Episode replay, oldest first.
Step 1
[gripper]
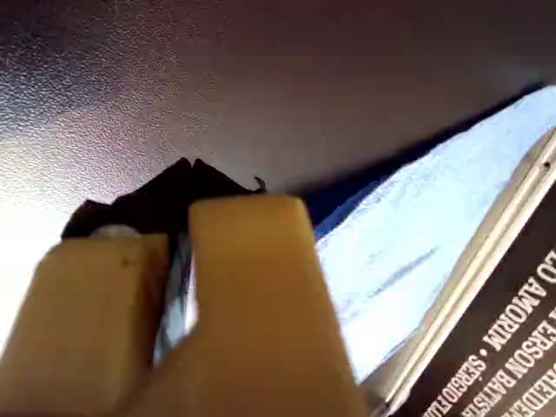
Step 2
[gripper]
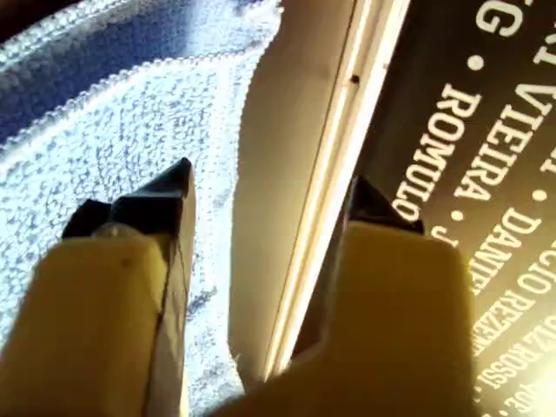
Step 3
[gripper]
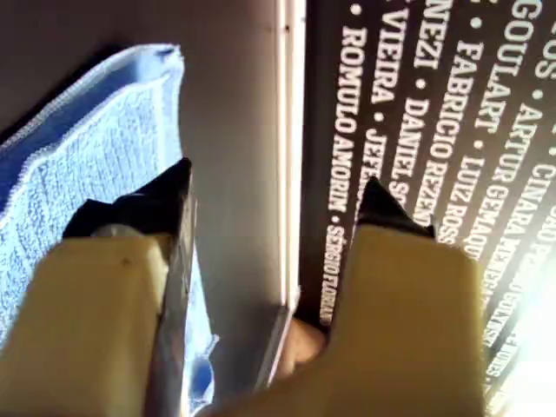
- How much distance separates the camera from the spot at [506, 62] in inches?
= 20.0
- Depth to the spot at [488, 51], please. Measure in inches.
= 19.9
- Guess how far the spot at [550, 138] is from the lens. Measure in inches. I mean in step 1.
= 17.2
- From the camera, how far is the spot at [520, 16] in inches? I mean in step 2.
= 10.9
